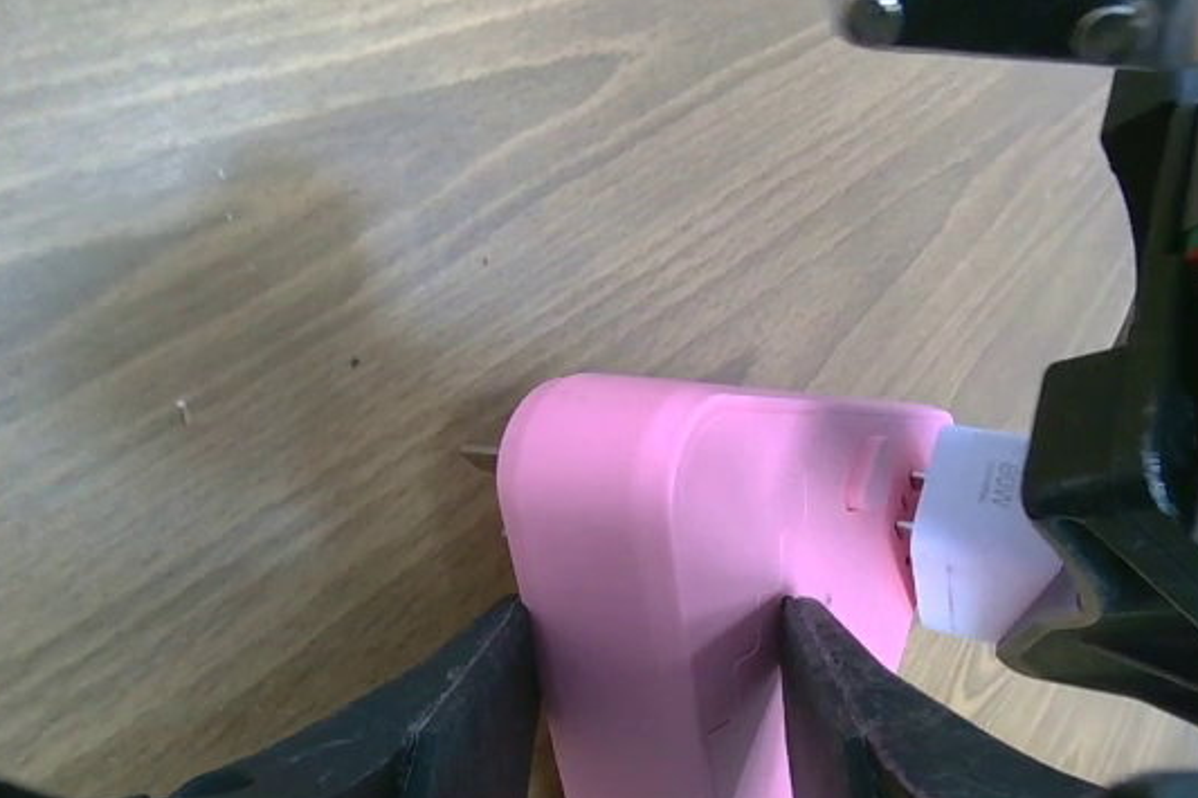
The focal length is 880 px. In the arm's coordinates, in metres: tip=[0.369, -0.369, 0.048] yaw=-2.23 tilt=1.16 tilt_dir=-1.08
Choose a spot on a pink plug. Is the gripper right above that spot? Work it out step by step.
Pink plug: at (668, 504)
Where the gripper would land: (662, 611)
Error right in the picture ≈ -0.022 m
Error up in the picture ≈ 0.014 m
Picture right, in the arm's axes = (cos(yaw), sin(yaw)) = (cos(-2.23), sin(-2.23)) = (-0.612, -0.790)
Picture up, in the arm's axes = (-sin(yaw), cos(yaw)) = (0.790, -0.612)
Move = error right × picture right + error up × picture up = -0.022 × (-0.612, -0.790) + 0.014 × (0.790, -0.612) = (0.025, 0.009) m
Goal = tip + move = (0.369, -0.369) + (0.025, 0.009) = (0.394, -0.360) m
Length of the move = √(0.025² + 0.009²) = 0.027 m
Lined up (within 0.02 m)? 0.027 ≥ 0.02, so no
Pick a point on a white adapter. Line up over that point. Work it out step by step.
White adapter: at (983, 560)
Where the gripper would land: (662, 611)
Error right in the picture ≈ 0.063 m
Error up in the picture ≈ 0.010 m
Picture right, in the arm's axes = (cos(yaw), sin(yaw)) = (cos(-2.23), sin(-2.23)) = (-0.612, -0.790)
Picture up, in the arm's axes = (-sin(yaw), cos(yaw)) = (0.790, -0.612)
Move = error right × picture right + error up × picture up = 0.063 × (-0.612, -0.790) + 0.010 × (0.790, -0.612) = (-0.031, -0.056) m
Goal = tip + move = (0.369, -0.369) + (-0.031, -0.056) = (0.338, -0.425) m
Length of the move = √((-0.031)² + (-0.056)²) = 0.064 m
Lined up before the move (within 0.02 m)? 0.064 ≥ 0.02, so no
